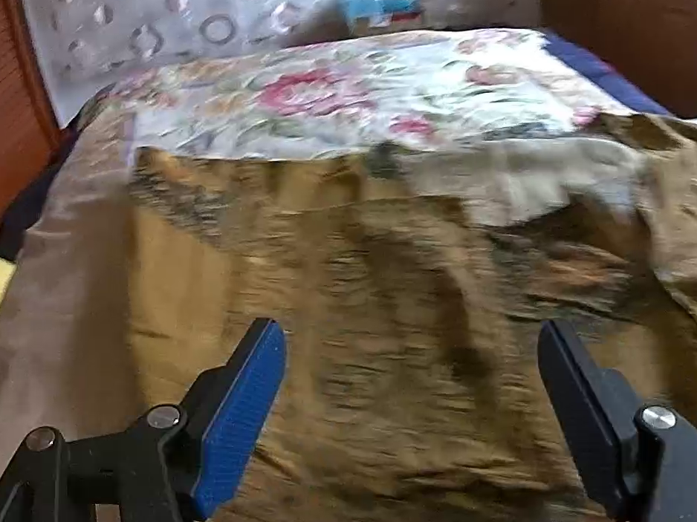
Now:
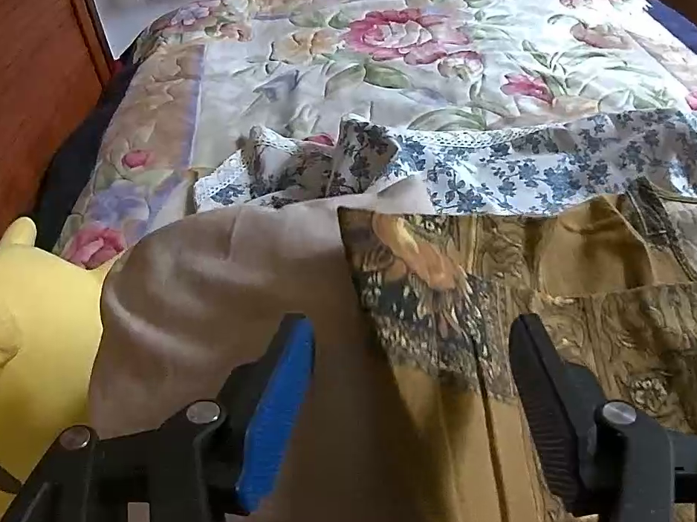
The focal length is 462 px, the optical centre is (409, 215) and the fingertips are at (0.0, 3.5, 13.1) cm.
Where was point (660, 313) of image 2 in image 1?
[363, 215]
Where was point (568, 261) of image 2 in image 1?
[305, 191]
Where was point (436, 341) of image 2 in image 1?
[166, 203]
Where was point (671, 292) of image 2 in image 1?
[379, 204]
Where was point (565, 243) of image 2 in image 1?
[304, 181]
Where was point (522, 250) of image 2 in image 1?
[264, 181]
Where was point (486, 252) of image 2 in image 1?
[235, 180]
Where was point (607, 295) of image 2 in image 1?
[327, 208]
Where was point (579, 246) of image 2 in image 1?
[317, 183]
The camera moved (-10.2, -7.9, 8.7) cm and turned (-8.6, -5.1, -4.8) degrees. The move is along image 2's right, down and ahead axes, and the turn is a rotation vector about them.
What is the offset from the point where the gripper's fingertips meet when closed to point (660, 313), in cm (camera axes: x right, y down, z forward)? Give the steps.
Same point in image 1: (363, 215)
Lens distortion: too large to triangulate
Estimated depth ≈ 16.5 cm
Right of the camera ≈ 10.2 cm
Down from the camera ≈ 4.0 cm
Offset = (right, down, depth) - fingertips = (10.2, 4.0, 16.5) - (0.0, 3.5, 13.1) = (10.2, 0.5, 3.4) cm
Between the fingers? no
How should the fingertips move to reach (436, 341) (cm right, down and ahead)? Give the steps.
Same point in image 1: (166, 203)
Lens distortion: noticeable, but triangulation still works here
Corrected for the turn = (166, 203) rotated by (8.6, 5.1, 4.8) degrees = (217, 117)
Disparity in y = 117 - 341 = -224 px
Pixels from centre = 117 - 215 = -98 px
Depth = (focal length · move down - pixels from centre · move ahead) / disparity = (462 · (-7.9) - (-98) · 8.7) / (-224) = (-3649.8 - (-852.6)) / (-224) = -2797.2 / (-224) = 12.5 cm
Right of the camera = (x - centre x) · depth / focal length = (436 - 409) · 12.5 / 462 = 0.7 cm
Down from the camera = (y - centre y) · depth / focal length = (341 - 215) · 12.5 / 462 = 3.4 cm
Offset = (right, down, depth) - fingertips = (0.7, 3.4, 12.5) - (0.0, 3.5, 13.1) = (0.7, -0.1, -0.6) cm
Between the fingers? yes
